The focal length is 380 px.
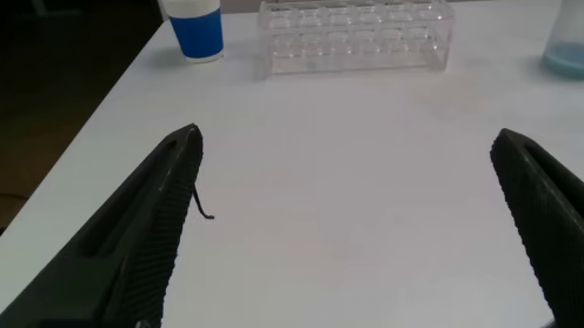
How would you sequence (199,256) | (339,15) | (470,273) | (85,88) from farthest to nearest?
(85,88), (339,15), (199,256), (470,273)

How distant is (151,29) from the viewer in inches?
102.32

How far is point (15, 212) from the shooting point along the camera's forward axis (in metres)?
1.43

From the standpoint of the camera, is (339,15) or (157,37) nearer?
(339,15)

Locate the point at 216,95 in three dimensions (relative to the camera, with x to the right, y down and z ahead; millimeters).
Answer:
(-93, -85, 474)

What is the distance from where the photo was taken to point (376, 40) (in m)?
0.47

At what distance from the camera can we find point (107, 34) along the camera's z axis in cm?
259.3

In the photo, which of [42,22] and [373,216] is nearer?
[373,216]

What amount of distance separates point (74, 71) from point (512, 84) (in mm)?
2393

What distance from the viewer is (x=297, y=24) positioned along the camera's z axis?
0.47 m

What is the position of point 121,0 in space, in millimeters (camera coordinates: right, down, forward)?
(-1357, -1311, 3060)

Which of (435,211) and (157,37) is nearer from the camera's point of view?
(435,211)

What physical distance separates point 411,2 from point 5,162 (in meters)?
1.81

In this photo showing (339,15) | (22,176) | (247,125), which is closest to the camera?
(247,125)

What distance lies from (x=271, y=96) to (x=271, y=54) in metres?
0.06

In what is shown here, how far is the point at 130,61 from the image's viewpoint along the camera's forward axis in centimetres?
228.3

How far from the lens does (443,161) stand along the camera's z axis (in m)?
0.35

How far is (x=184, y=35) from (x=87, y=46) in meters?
2.35

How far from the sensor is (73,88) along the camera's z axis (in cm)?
208.7

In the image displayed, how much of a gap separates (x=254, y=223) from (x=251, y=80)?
239mm

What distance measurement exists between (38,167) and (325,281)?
67.60 inches

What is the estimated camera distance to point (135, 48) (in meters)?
2.40

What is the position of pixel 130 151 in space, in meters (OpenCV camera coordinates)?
(-0.168, -0.014, 0.405)
